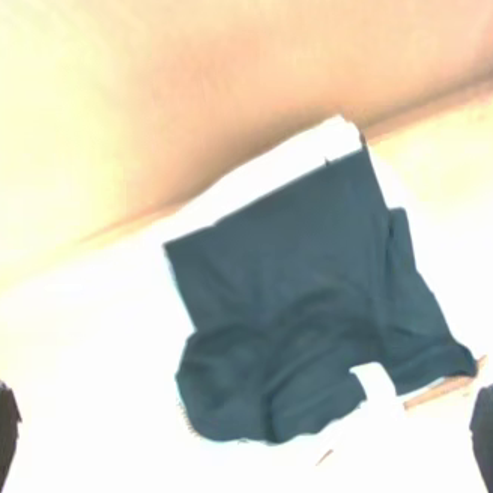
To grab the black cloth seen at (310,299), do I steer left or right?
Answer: right
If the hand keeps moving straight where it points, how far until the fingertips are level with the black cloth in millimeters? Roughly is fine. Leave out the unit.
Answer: 288
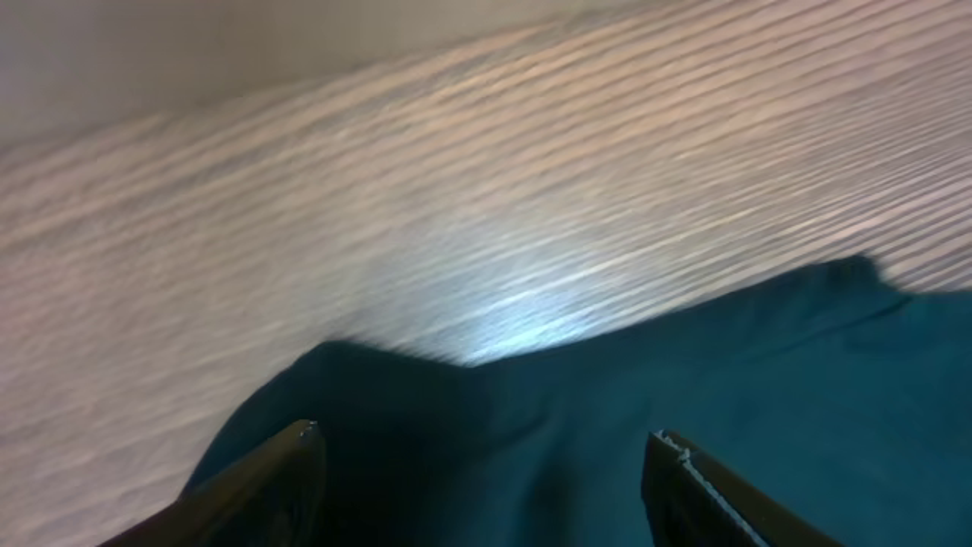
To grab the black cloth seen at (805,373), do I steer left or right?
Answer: right
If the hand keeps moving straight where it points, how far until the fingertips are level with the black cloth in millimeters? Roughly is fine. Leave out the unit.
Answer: 74
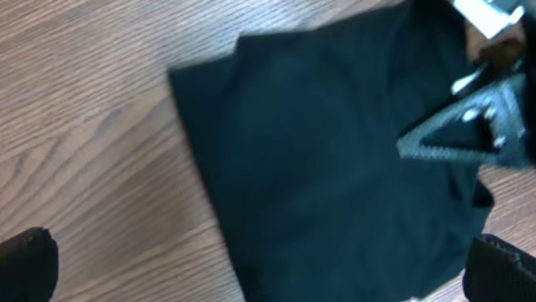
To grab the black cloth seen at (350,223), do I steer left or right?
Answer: right
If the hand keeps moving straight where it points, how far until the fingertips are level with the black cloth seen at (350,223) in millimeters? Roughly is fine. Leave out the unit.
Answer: 218
